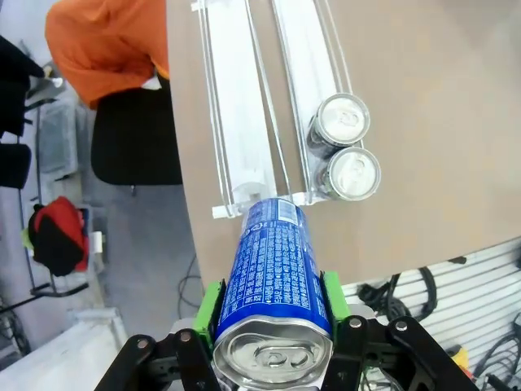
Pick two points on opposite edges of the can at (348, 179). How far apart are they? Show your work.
Actual size ≈ 5.3 cm
Edge pixels: (348, 147), (348, 199)
Apparent size = 199 - 147 = 52 px
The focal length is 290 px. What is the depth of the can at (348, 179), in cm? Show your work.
Distance from the camera = focal length · actual size / apparent size = 290 · 5.3 / 52 = 29.6 cm
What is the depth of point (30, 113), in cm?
125.0
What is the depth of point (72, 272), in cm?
119.9
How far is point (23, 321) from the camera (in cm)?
146.9
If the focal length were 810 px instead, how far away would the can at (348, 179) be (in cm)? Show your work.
Distance from the camera = focal length · actual size / apparent size = 810 · 5.3 / 52 = 82.6 cm
